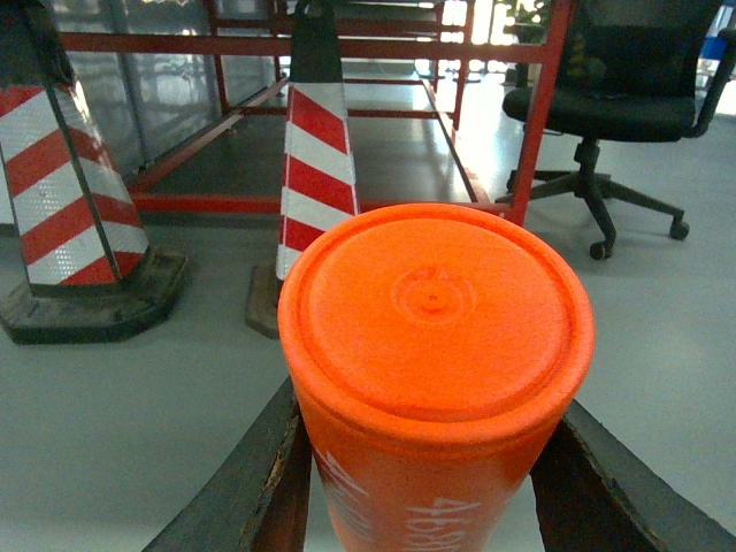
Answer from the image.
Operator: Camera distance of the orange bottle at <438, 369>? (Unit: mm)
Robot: 62mm
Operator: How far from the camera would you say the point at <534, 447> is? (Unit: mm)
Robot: 66mm
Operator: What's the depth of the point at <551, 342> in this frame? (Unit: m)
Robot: 0.065m
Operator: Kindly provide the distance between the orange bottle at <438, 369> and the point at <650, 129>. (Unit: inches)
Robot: 54.0in
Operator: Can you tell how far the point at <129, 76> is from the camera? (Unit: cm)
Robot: 167.7cm
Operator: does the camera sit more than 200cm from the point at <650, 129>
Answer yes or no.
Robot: No
